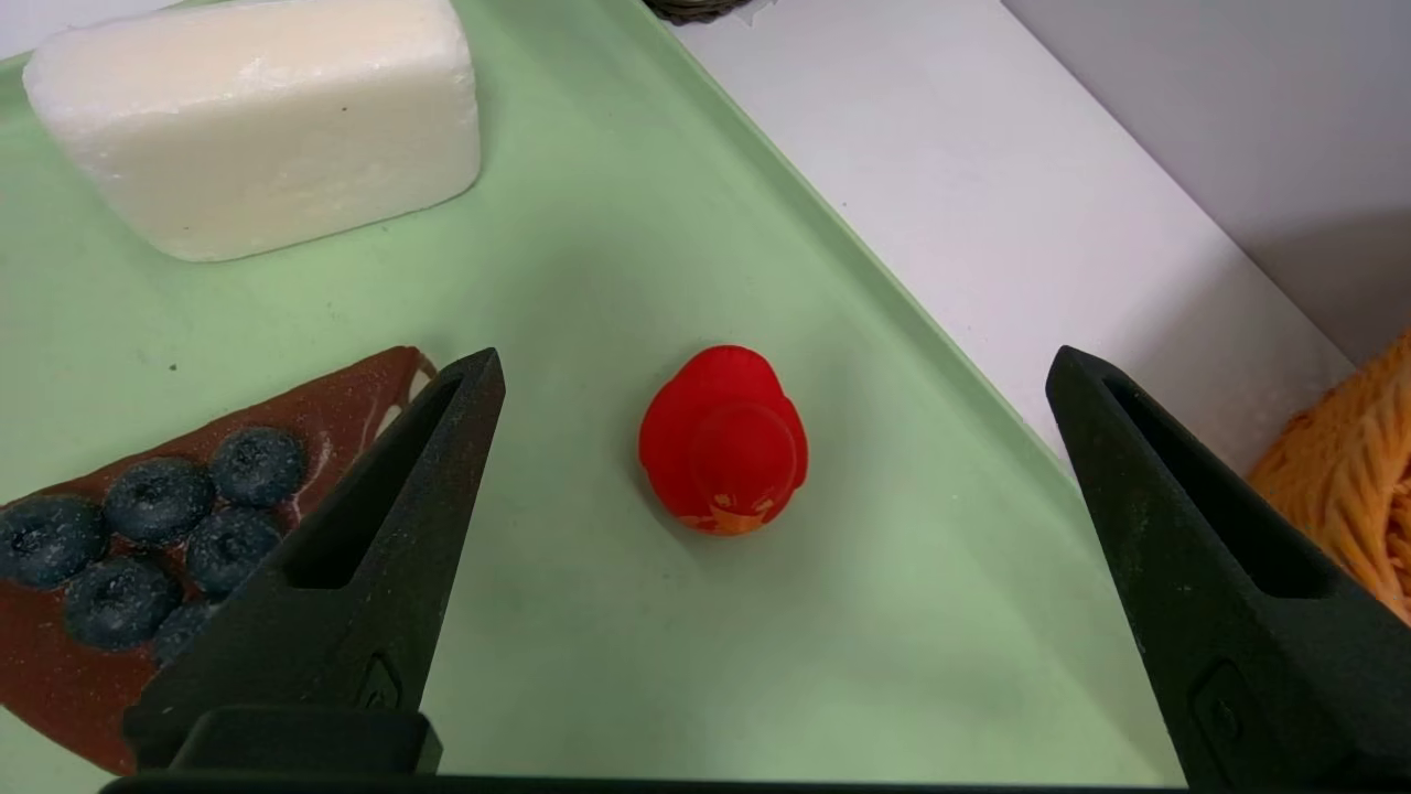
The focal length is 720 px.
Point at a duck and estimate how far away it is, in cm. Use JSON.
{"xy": [722, 441], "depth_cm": 17.1}
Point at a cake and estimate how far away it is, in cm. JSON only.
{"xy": [133, 518], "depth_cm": 12.4}
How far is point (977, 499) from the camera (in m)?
0.227
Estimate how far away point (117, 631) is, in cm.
11.8
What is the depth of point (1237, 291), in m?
0.297
